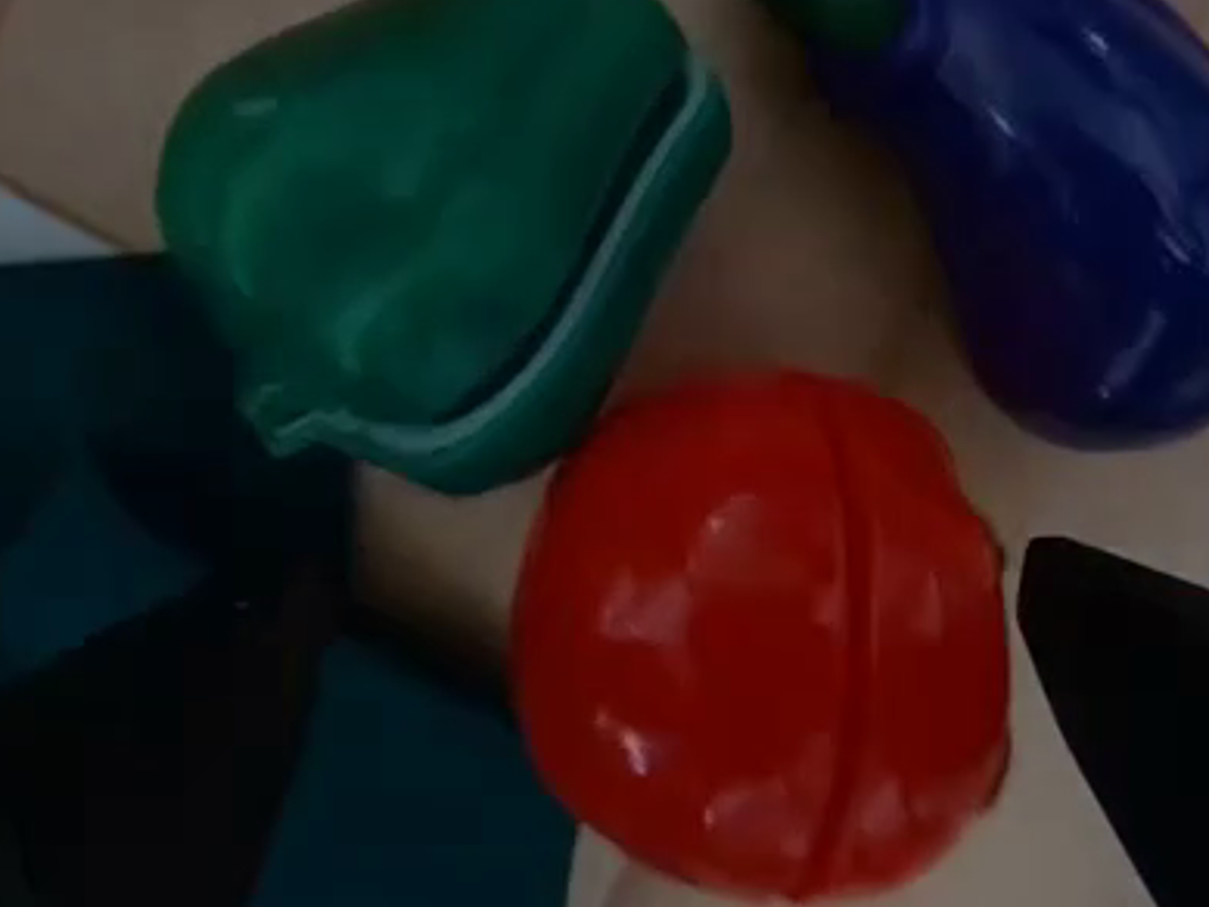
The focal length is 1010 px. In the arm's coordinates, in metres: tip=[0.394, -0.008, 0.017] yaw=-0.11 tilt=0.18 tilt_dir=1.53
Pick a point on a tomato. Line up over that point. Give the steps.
Tomato: pixel (769, 625)
Spot straight below the gripper: (681, 594)
Gap right in the picture ≈ 0.005 m
Gap up in the picture ≈ 0.006 m, after correcting for the viewing angle (in raw pixels, the point is below the landing spot)
Picture right, in the arm's axes = (cos(yaw), sin(yaw)) = (cos(-0.11), sin(-0.11)) = (0.994, -0.110)
Picture up, in the arm's axes = (-sin(yaw), cos(yaw)) = (0.110, 0.994)
Move = gap right × picture right + gap up × picture up = 0.005 × (0.994, -0.110) + 0.006 × (0.110, 0.994) = (0.006, 0.005) m
Goal = tip + move = (0.394, -0.008) + (0.006, 0.005) = (0.400, -0.003) m
Length of the move = √(0.006² + 0.005²) = 0.008 m
Lined up already (within 0.02 m)? 0.008 < 0.02, so yes
